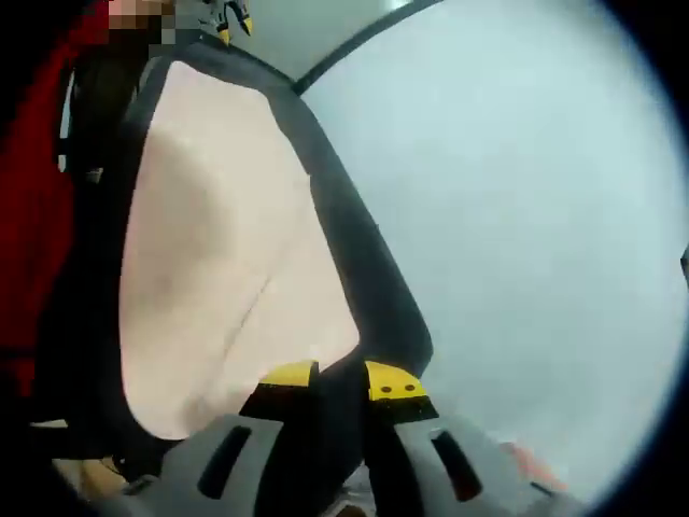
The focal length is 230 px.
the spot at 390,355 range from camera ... 15.6 in
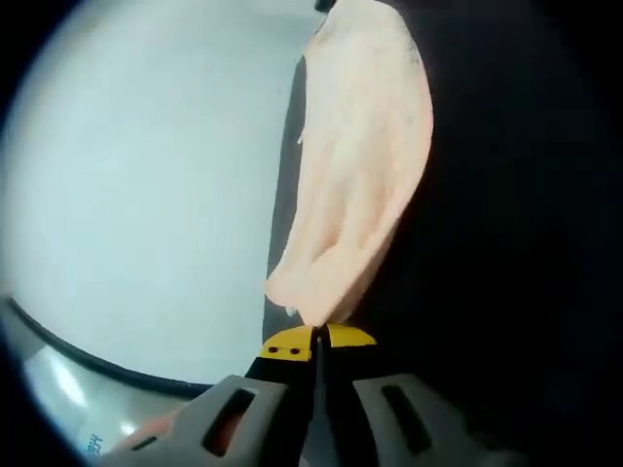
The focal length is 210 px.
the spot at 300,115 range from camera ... 18.2 in
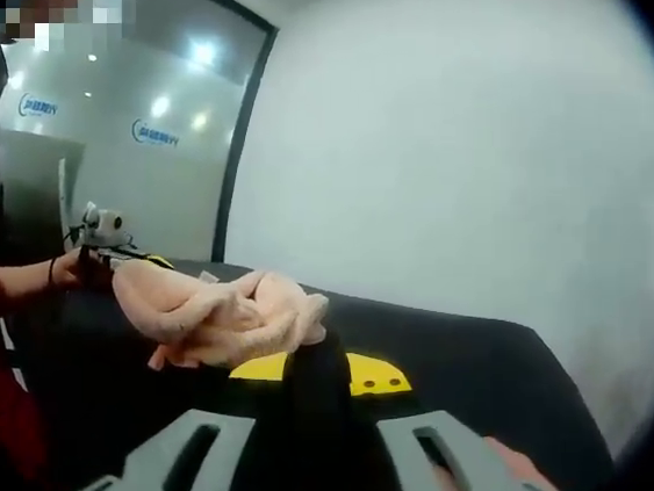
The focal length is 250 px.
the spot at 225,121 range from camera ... 43.6 in
